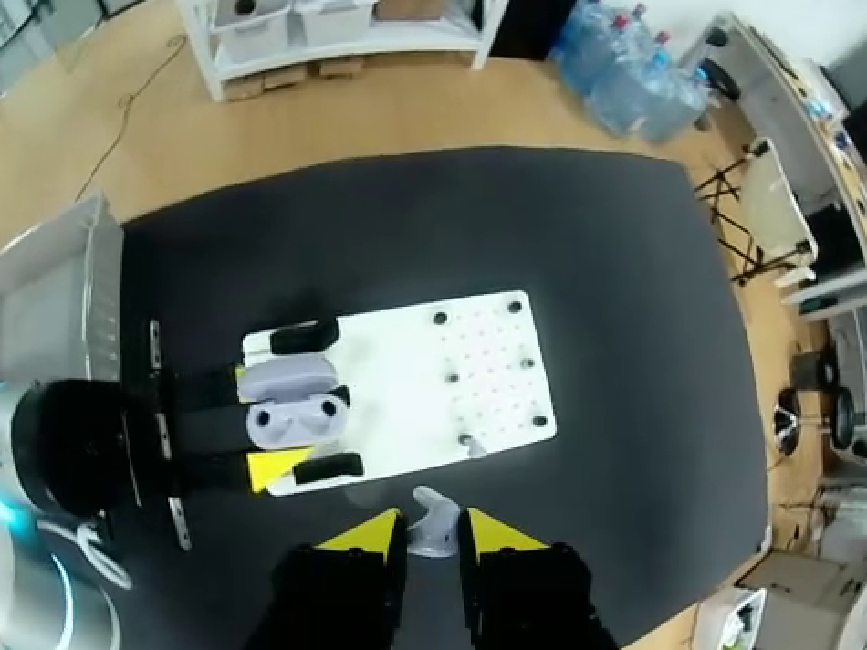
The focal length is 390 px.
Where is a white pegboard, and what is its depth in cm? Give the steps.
Location: (444, 378)
Opposite edges: (388, 311), (415, 469)
Apparent size = sqrt((415 - 388)^2 + (469 - 311)^2) = 160 px
Actual size ≈ 15.6 cm
Distance = focal length * actual size / apparent size = 390 * 15.6 / 160 = 38.0 cm
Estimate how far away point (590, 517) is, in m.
0.392
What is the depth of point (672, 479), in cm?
41.7
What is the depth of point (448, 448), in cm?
36.7
